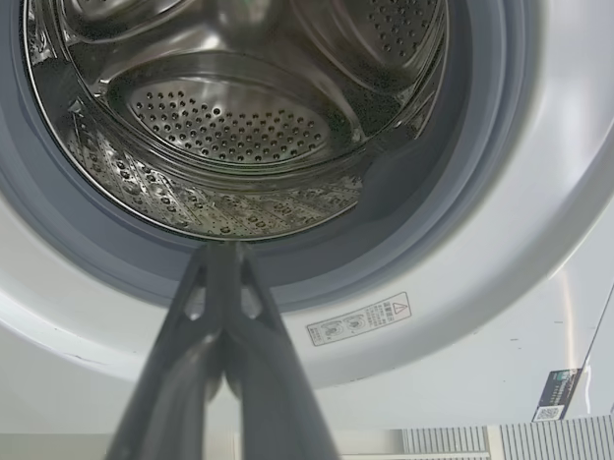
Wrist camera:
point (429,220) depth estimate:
348 mm
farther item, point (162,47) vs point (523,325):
point (162,47)
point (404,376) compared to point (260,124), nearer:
point (404,376)
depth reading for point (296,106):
716 mm
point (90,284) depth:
374 mm
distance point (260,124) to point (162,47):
178 mm
